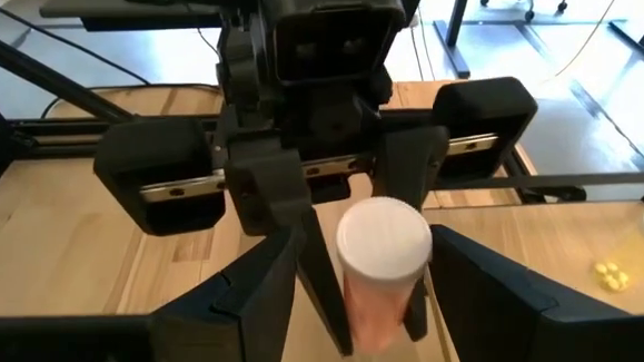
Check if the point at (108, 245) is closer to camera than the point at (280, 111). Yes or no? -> No.
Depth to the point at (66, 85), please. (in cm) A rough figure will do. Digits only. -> 46
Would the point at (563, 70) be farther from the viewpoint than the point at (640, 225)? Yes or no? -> Yes.
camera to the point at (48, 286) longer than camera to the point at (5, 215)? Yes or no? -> No.
